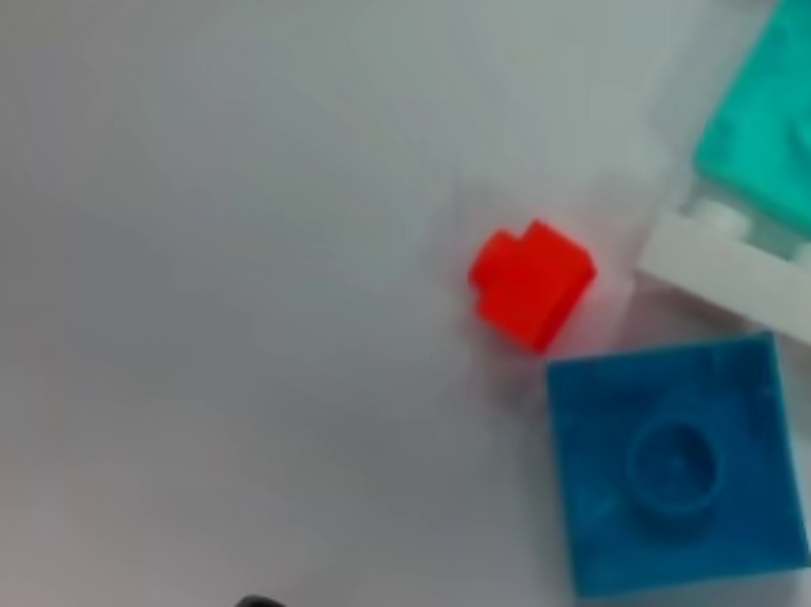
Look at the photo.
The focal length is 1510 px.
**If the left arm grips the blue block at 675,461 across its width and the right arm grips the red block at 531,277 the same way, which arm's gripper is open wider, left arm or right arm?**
left arm

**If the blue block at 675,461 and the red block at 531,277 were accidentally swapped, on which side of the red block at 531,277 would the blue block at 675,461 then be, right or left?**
left

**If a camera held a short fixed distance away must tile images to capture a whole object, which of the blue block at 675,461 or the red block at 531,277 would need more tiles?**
the blue block

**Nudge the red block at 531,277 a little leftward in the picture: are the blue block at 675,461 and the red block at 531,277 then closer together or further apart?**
further apart

